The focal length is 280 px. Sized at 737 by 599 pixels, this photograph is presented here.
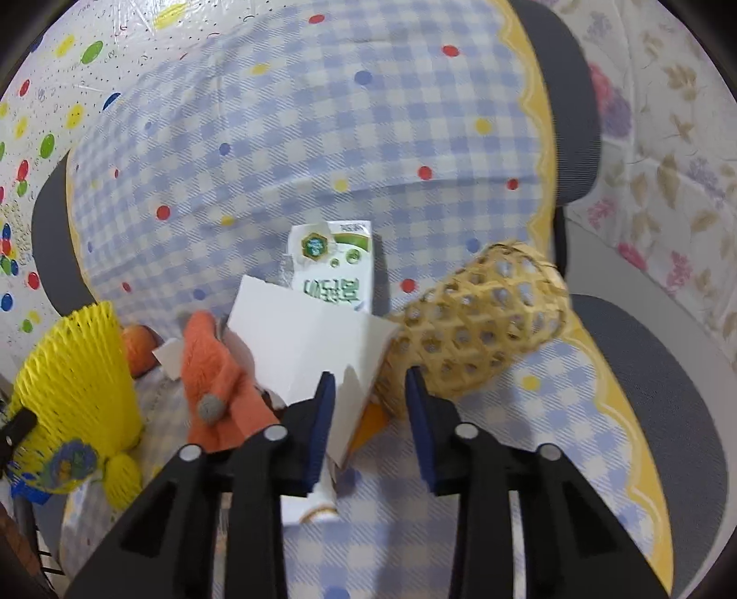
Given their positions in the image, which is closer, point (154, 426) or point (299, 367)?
point (299, 367)

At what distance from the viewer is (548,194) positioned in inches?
8.40

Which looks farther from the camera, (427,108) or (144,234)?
(144,234)

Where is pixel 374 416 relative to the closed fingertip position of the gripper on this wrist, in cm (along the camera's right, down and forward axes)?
(0.4, 3.7, 6.0)

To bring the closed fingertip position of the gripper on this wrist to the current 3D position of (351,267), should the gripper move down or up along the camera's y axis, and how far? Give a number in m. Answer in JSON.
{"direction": "up", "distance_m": 0.070}

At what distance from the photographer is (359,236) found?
0.712ft

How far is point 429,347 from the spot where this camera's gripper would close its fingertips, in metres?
0.04

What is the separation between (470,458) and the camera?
6.5 cm

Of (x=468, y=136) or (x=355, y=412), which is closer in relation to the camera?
(x=355, y=412)

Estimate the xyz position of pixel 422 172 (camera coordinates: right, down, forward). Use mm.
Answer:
(46, -115, 213)

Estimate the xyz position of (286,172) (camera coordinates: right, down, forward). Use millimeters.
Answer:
(-68, -116, 211)

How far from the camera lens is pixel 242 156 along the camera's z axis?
20.1 centimetres

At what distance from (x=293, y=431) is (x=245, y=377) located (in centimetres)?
13.5

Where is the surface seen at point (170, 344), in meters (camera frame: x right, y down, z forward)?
(-0.224, 0.038, 0.265)

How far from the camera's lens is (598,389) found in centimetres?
15.6

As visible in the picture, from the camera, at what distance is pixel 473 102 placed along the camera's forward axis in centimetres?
17.9

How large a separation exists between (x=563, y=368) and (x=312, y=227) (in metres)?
0.23

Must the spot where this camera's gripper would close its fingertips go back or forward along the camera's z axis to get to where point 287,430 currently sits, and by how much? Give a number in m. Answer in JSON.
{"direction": "back", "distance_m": 0.053}

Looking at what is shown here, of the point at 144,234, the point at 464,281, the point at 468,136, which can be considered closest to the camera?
the point at 464,281

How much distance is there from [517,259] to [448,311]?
0.06 meters

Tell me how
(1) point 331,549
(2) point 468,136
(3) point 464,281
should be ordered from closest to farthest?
(1) point 331,549 < (3) point 464,281 < (2) point 468,136

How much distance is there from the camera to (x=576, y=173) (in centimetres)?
19.6

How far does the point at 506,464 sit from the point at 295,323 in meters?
0.17

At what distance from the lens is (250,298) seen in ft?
0.80

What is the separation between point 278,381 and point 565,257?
0.32 meters

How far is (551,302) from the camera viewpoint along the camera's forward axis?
15.6 cm

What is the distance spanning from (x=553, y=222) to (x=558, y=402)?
18.4 centimetres
